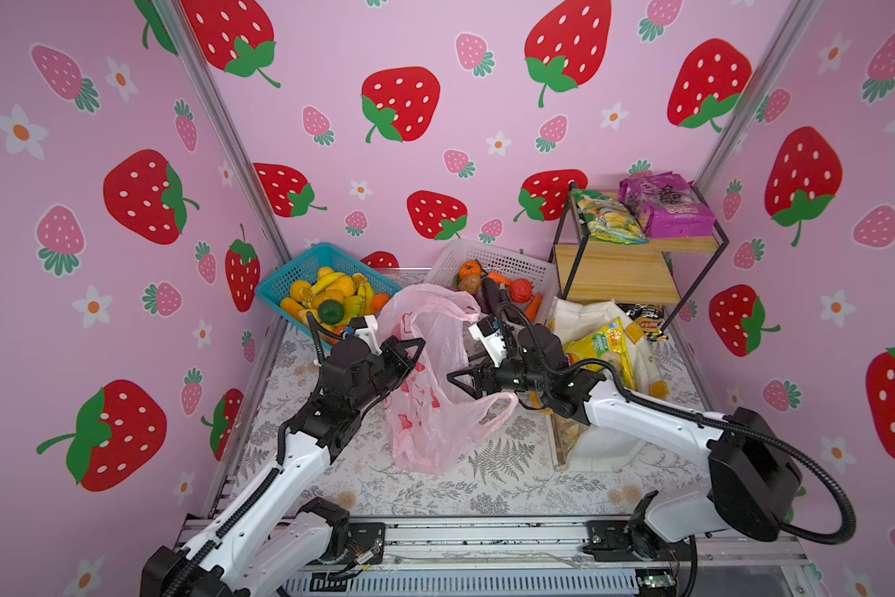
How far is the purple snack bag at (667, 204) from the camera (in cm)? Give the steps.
Opposite edges: (628, 206), (706, 203)
Real span ≈ 15.9 cm
Apparent span = √((706 − 628)² + (206 − 203)²) = 78 px
Focal length ≈ 380 px
Depth = focal length × real span / apparent span = 380 × 15.9 / 78 = 77.5 cm
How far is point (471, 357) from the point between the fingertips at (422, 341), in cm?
10.4
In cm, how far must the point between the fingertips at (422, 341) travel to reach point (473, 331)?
11.4
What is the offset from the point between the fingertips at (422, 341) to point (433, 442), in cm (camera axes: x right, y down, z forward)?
2.0, 20.9, 1.7
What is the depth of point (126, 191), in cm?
64.2
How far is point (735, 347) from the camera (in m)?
0.922
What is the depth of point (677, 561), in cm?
72.8
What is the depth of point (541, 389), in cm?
67.3
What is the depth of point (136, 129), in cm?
76.8
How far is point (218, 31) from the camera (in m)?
0.780
